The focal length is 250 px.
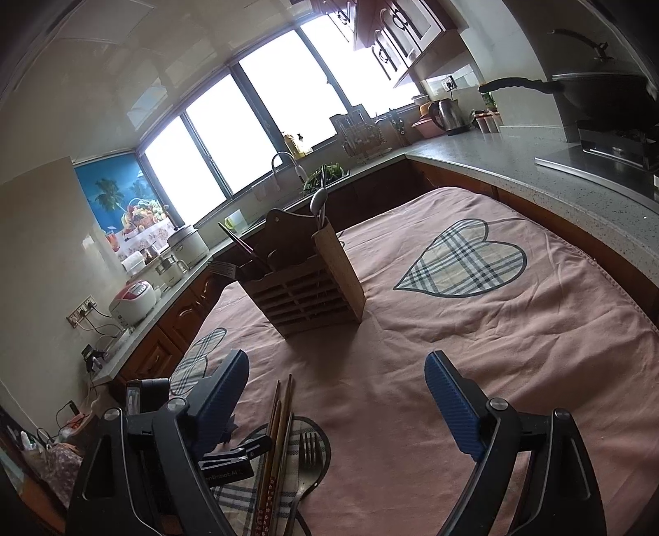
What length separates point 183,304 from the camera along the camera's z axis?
4.201 ft

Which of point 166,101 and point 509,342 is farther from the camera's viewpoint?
point 166,101

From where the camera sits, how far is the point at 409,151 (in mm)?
1215

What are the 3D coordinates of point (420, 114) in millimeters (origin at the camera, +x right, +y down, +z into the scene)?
(632, -1248, 1498)

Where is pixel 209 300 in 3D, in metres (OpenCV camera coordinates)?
(-0.808, 0.114, 1.488)

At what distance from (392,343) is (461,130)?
1.421 metres

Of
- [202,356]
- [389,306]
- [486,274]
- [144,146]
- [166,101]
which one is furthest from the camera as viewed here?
[144,146]

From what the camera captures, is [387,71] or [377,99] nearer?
[387,71]

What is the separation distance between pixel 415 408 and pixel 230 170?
2.452 m

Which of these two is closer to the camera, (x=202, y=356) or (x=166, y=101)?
(x=202, y=356)

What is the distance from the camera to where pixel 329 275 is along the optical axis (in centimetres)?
32.1

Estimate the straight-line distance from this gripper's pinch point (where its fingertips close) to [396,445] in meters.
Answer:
0.126

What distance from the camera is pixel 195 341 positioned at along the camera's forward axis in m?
0.598

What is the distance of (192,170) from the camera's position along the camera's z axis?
2.054 m

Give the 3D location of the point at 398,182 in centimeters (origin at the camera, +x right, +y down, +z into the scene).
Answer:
(36.2, -56.6, 132.8)

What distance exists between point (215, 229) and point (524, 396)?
245.3cm

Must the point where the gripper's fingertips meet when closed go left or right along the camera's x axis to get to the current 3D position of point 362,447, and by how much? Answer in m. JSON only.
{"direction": "right", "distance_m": 0.024}

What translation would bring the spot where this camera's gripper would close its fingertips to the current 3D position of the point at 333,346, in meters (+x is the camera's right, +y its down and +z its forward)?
(-0.003, 0.049, 0.205)

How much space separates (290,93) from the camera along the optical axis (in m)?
1.707

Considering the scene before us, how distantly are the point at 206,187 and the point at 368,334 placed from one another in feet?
8.062

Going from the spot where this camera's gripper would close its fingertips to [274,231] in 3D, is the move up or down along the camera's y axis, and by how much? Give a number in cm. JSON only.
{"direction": "up", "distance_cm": 11.5}

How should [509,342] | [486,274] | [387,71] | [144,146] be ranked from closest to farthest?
[509,342] < [486,274] < [387,71] < [144,146]

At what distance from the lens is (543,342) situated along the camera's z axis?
6.45 inches

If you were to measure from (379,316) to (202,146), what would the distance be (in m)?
2.469

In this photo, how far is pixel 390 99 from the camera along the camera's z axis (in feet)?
5.481

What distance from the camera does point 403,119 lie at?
143.9 centimetres

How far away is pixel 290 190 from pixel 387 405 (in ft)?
6.357
